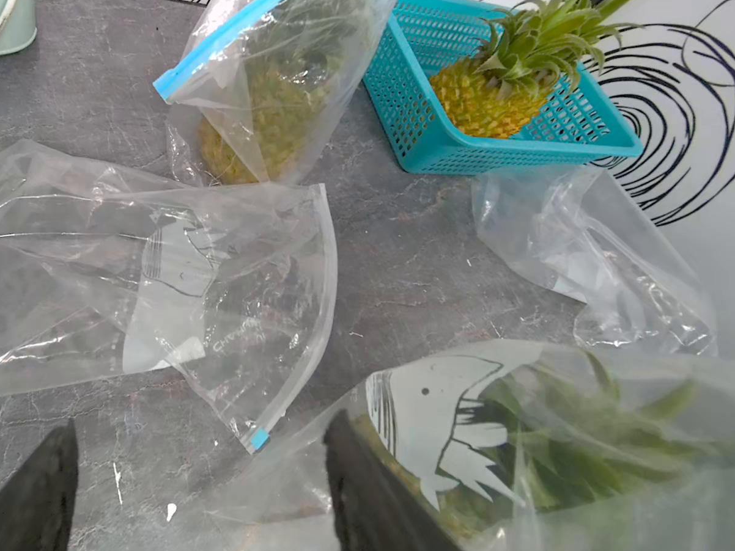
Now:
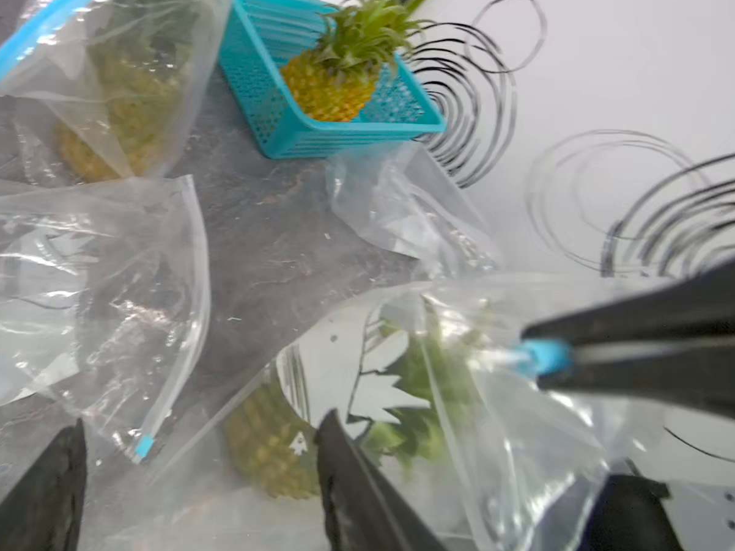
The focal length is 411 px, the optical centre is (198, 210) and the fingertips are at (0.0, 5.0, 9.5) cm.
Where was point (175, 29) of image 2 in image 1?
[329, 43]
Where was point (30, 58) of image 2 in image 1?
[200, 72]
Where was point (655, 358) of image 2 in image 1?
out of view
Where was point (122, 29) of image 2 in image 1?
[280, 44]
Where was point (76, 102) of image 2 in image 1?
[226, 110]
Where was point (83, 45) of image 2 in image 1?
[241, 59]
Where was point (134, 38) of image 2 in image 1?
[288, 52]
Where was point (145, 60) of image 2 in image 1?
[296, 71]
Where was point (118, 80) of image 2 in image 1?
[265, 90]
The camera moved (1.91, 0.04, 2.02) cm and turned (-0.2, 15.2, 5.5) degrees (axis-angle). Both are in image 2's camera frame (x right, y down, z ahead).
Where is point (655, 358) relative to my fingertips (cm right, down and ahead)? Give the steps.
Match in image 1: out of view, so can't triangulate
Depth ≈ 10.7 cm
Right of the camera ≈ 12.0 cm
Down from the camera ≈ 3.6 cm
From the fingertips = (right, down, depth) − fingertips = (12.0, 3.6, 10.7) − (0.0, 5.0, 9.5) = (12.0, -1.4, 1.2) cm
Is that point where the fingertips would close? no
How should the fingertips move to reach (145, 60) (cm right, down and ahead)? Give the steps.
Match in image 1: (296, 71)
Lens distortion: small
Corrected for the turn = (296, 71) rotated by (0.2, -15.2, -5.5) degrees = (172, 69)
Disparity in x = 172 − 145 = 27 px
Pixels from centre = 172 − 198 = -26 px
Depth = (focal length × move right − pixels from centre × move ahead) / disparity = (411 × 1.91 − (-26) × 2.02) / 27 = (785.01 − (-52.52)) / 27 = 837.53 / 27 = 31.0 cm
Right of the camera ≈ -4.0 cm
Down from the camera ≈ -10.7 cm
From the fingertips = (right, down, depth) − fingertips = (-4.0, -10.7, 31.0) − (0.0, 5.0, 9.5) = (-4.0, -15.7, 21.5) cm
Is that point where the fingertips would close? no
